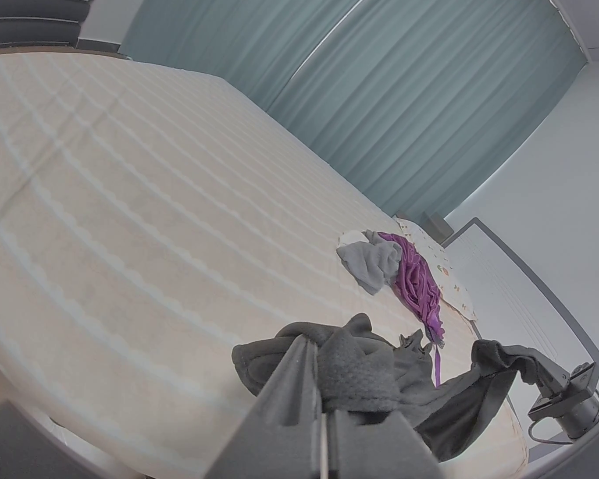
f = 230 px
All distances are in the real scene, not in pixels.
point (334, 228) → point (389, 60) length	1393 mm
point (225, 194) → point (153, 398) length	386 mm
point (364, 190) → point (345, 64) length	974 mm
